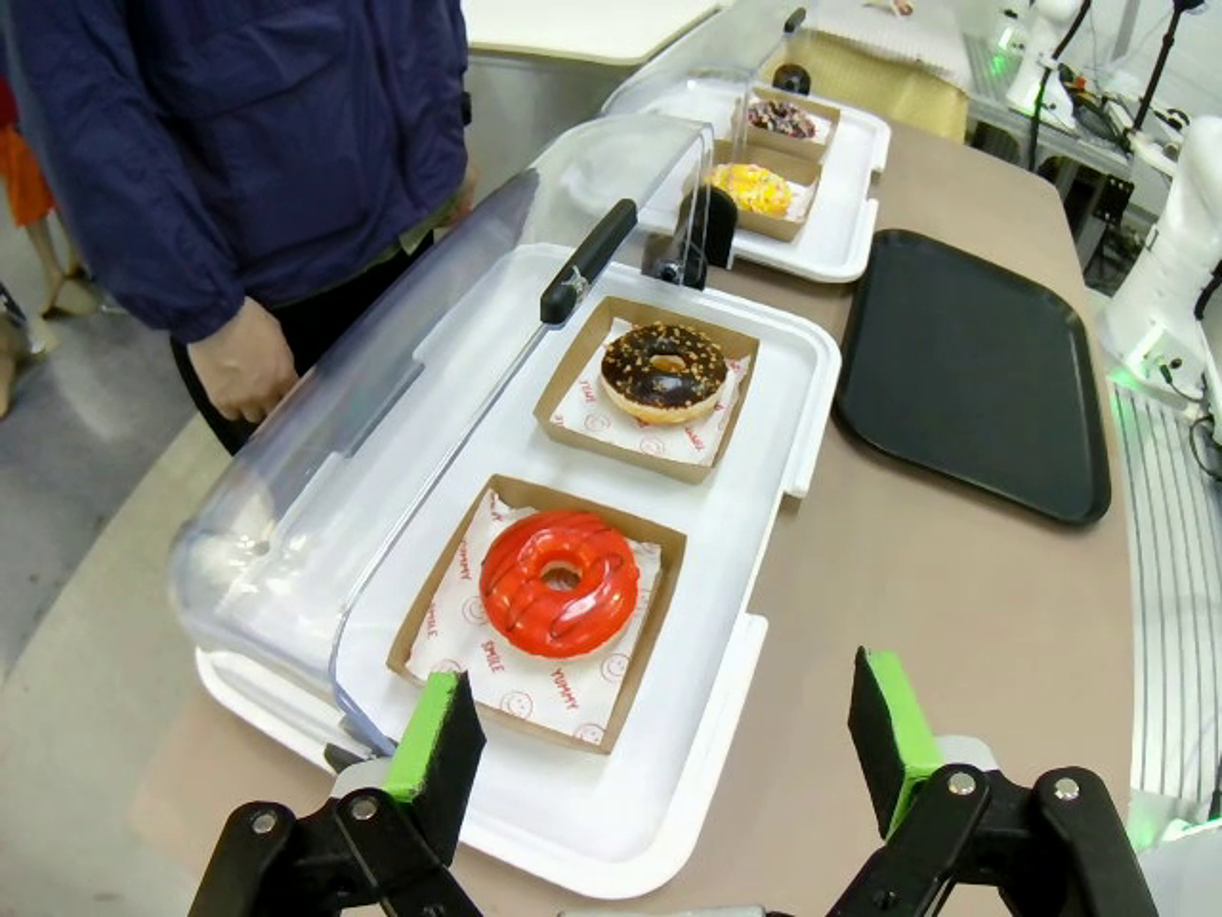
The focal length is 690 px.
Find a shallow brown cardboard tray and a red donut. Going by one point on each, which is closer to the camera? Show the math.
Shallow brown cardboard tray: at (736, 344), depth ≈ 53.8 cm
Red donut: at (554, 619), depth ≈ 36.7 cm
Compare the depths: 36.7 < 53.8
Answer: red donut
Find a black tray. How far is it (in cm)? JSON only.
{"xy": [965, 381], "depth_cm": 56.4}
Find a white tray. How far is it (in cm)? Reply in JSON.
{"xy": [604, 826], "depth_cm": 33.1}
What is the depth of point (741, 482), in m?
0.475
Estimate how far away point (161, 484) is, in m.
1.447
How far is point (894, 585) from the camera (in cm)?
43.7
